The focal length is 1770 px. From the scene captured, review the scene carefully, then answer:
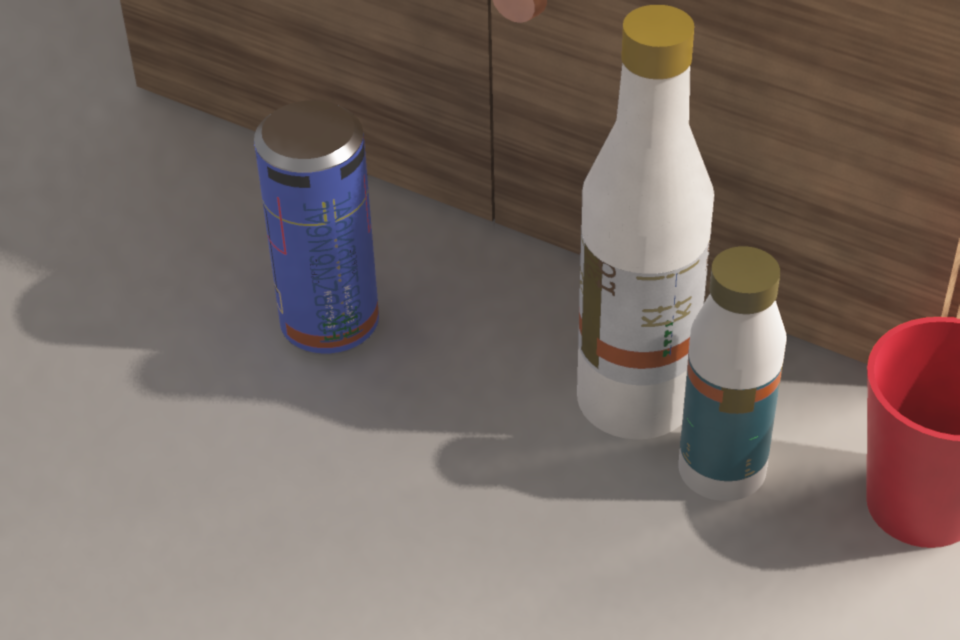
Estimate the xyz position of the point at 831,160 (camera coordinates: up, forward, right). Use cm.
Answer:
(7.6, 84.6, 16.8)

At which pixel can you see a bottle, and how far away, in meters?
(644, 238), 0.794 meters

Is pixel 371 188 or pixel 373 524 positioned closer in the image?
pixel 373 524

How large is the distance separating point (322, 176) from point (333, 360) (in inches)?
4.95

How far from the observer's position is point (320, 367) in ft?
3.050

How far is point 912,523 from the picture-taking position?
2.710 feet

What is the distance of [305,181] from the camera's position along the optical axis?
2.775 feet

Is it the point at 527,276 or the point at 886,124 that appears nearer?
the point at 886,124

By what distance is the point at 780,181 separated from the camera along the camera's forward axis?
2.858 ft

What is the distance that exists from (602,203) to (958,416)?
0.676 feet

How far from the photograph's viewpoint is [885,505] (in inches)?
32.71

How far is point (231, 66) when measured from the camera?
1.037m

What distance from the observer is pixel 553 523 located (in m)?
0.854

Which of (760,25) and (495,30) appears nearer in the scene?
(760,25)

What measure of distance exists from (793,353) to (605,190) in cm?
19.0

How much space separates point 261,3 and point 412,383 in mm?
237

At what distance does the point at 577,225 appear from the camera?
968 millimetres

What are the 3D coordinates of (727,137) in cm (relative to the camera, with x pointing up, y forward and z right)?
(9.0, 87.1, 12.2)
